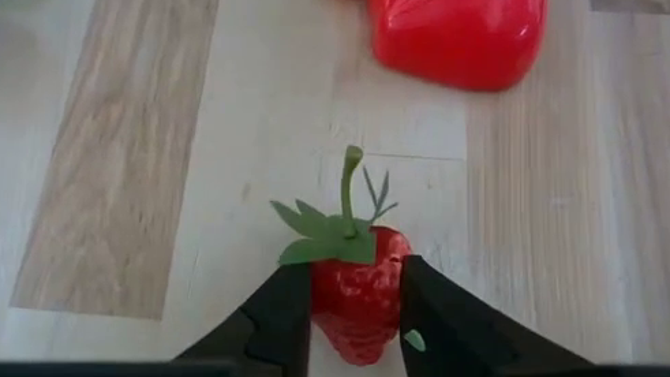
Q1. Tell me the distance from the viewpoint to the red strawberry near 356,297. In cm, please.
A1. 9.9 centimeters

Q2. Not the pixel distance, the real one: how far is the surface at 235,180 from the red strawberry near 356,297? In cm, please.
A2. 5.9 centimeters

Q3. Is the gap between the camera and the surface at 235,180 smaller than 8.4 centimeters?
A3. no

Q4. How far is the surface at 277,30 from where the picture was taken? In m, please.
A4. 0.155 meters

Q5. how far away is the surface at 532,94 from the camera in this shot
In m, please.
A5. 0.148 meters

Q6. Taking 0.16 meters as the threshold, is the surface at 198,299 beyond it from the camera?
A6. no

